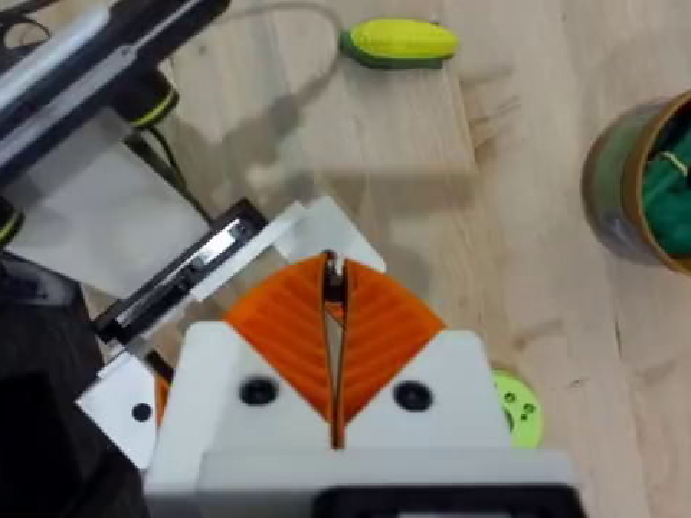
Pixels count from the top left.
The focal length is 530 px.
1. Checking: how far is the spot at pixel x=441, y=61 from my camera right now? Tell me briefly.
About 423mm.
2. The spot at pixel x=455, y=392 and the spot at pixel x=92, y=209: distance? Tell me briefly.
Just about 145mm.
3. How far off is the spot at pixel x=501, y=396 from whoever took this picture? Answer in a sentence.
It's about 458mm away.
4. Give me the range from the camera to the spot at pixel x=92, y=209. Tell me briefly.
About 193mm.
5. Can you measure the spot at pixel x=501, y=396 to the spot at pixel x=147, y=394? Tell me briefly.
Best guess: 303mm.
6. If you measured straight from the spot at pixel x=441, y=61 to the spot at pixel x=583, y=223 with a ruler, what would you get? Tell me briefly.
184mm
